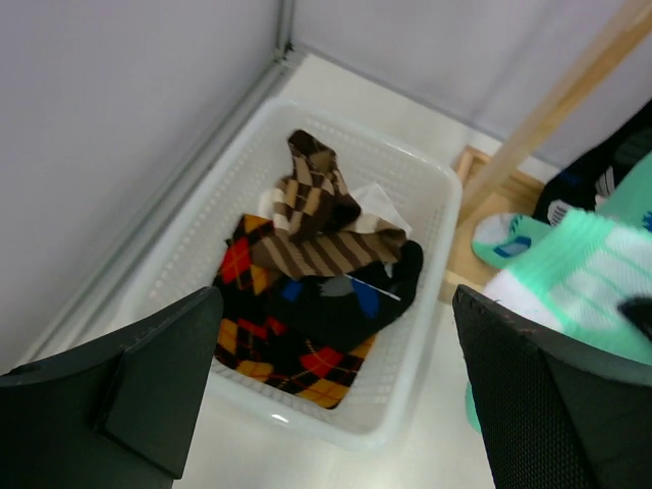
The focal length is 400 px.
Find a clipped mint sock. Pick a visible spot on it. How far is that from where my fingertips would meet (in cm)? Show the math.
Where the fingertips would meet: pixel (333, 296), depth ≈ 14.9 cm
Clipped mint sock: pixel (505, 234), depth ≈ 54.6 cm
Ahead = object depth − fingertip depth = 54.6 − 14.9 = 39.7 cm
Right of the fingertips ≈ 24.0 cm
Down from the fingertips ≈ -3.3 cm
Distance = √(ahead² + right² + down²) = √(39.7² + 24.0² + (-3.3)²) = 46.5 cm
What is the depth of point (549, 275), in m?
0.21
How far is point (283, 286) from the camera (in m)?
0.43
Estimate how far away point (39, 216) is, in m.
0.37
